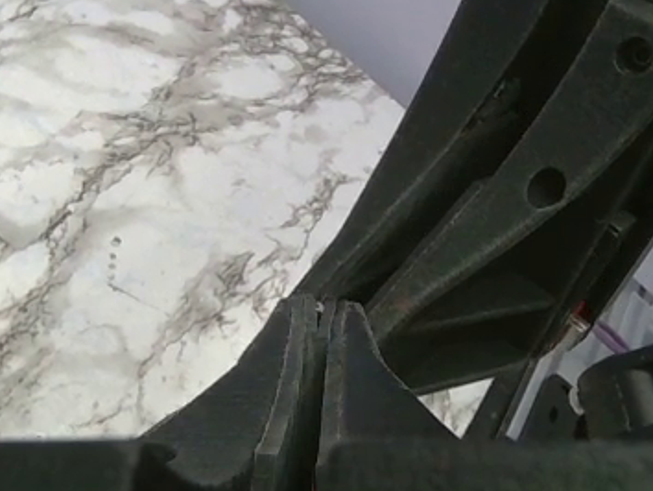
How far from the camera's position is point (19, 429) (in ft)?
1.288

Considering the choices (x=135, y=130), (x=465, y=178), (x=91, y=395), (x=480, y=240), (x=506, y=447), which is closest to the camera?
(x=506, y=447)

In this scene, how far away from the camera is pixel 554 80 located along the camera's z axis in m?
0.170

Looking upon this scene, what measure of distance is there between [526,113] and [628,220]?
0.037m

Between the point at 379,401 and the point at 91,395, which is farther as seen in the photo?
the point at 91,395

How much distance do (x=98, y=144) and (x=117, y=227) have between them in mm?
74

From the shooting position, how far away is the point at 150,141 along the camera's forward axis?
0.557 meters

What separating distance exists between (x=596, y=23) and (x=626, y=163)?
0.109ft

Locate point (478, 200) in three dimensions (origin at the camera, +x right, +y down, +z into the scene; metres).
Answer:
(0.034, -0.010, 0.160)

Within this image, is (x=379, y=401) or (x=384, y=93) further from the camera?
(x=384, y=93)

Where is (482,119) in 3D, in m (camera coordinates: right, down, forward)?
(0.037, -0.030, 0.170)

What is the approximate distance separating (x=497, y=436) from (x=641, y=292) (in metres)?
0.314

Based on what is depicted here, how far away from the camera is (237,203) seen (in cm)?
56.2

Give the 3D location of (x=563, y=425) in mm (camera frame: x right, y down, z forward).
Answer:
(187, 142, 566)

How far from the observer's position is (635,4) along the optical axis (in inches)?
5.87

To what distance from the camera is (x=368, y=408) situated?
0.289 ft

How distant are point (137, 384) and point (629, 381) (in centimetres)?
30.6

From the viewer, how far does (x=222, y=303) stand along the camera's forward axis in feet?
1.647

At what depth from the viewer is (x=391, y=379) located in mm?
100

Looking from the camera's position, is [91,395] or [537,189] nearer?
[537,189]

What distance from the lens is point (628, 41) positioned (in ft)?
0.484

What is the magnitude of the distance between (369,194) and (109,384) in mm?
308

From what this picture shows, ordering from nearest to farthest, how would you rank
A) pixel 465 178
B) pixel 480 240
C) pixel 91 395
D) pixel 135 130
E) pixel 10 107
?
pixel 480 240
pixel 465 178
pixel 91 395
pixel 10 107
pixel 135 130
